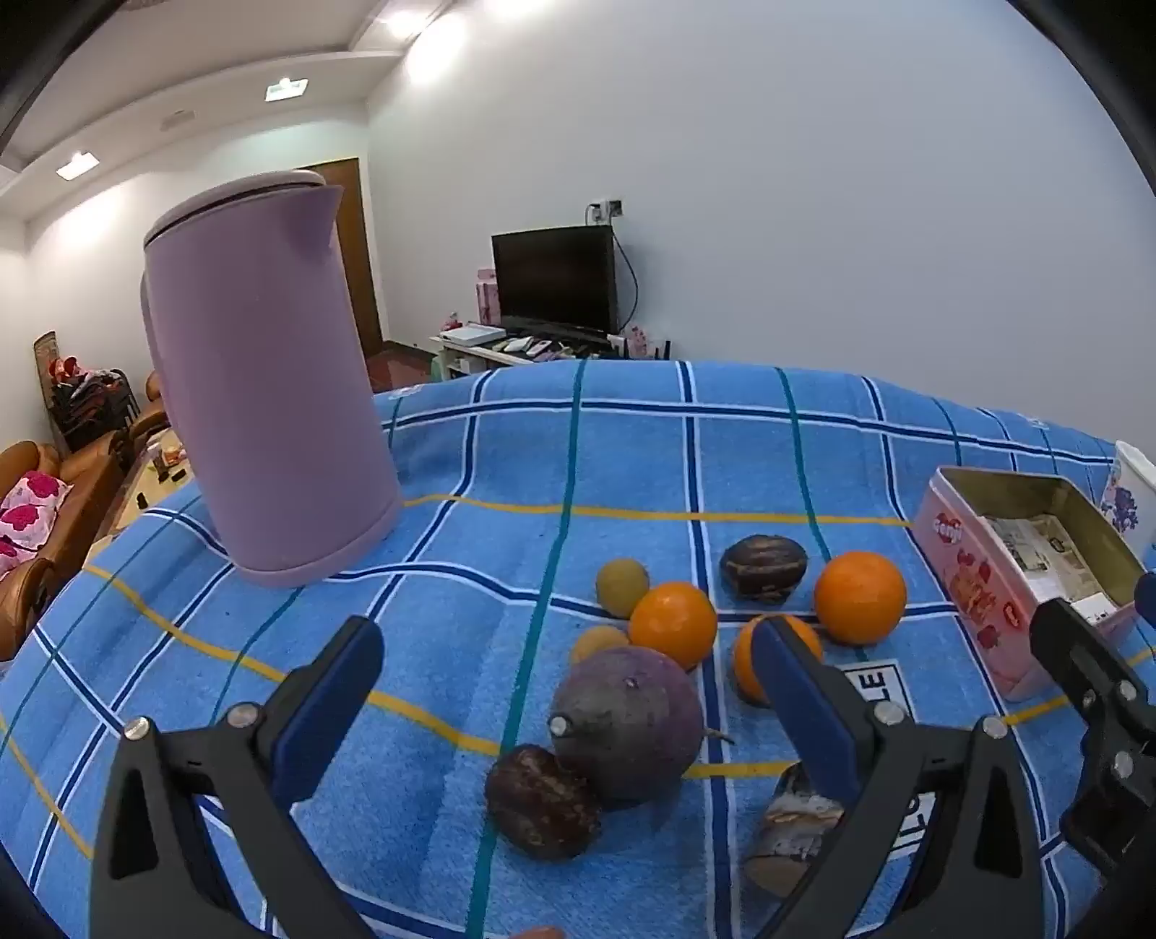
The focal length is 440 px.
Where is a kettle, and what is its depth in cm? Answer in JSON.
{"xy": [251, 331], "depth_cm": 16.3}
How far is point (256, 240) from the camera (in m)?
0.144
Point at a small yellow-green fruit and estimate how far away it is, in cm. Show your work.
Position in the image: (623, 581)
Edge pixels: (604, 608), (637, 561)
Size in the image = √((637 − 604)² + (608 − 561)²) = 57 px
Actual size ≈ 2.6 cm
Depth = focal length × actual size ÷ size in the image = 440 × 2.6 ÷ 57 = 20.1 cm
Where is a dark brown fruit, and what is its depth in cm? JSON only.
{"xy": [764, 568], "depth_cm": 18.7}
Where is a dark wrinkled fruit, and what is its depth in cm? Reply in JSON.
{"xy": [543, 807], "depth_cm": 10.0}
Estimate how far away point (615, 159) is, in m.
1.361
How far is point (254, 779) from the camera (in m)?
0.045
